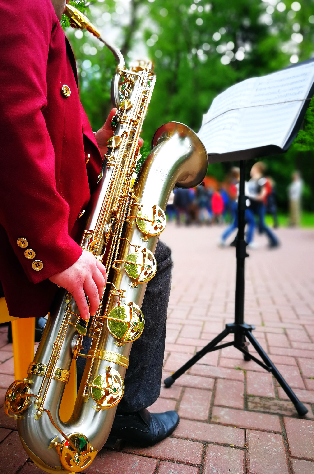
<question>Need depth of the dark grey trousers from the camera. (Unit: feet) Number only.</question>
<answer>4.2</answer>
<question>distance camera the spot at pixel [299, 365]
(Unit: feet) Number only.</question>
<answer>6.0</answer>
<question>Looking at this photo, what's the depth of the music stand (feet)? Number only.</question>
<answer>5.5</answer>
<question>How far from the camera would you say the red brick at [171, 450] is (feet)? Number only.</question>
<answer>4.4</answer>
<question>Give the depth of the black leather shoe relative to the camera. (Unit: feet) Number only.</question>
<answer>4.3</answer>
